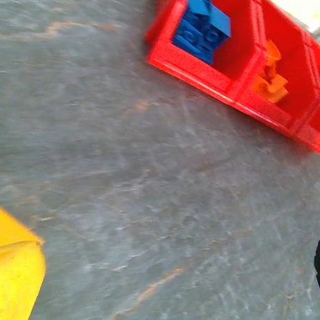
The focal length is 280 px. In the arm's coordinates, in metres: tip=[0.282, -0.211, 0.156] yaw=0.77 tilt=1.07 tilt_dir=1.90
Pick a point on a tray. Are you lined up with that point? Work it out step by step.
Tray: pixel (195, 81)
Spot straight below the gripper: (58, 273)
Error right in the picture ≈ 0.105 m
Error up in the picture ≈ 0.203 m
Picture right, in the arm's axes = (cos(yaw), sin(yaw)) = (cos(0.77), sin(0.77)) = (0.718, 0.696)
Picture up, in the arm's axes = (-sin(yaw), cos(yaw)) = (-0.696, 0.718)
Move = error right × picture right + error up × picture up = 0.105 × (0.718, 0.696) + 0.203 × (-0.696, 0.718) = (-0.066, 0.219) m
New position = tip + move = (0.282, -0.211) + (-0.066, 0.219) = (0.216, 0.008) m
Distance to move = √((-0.066)² + 0.219²) = 0.229 m
Lined up (within 0.02 m)? 0.229 ≥ 0.02, so no
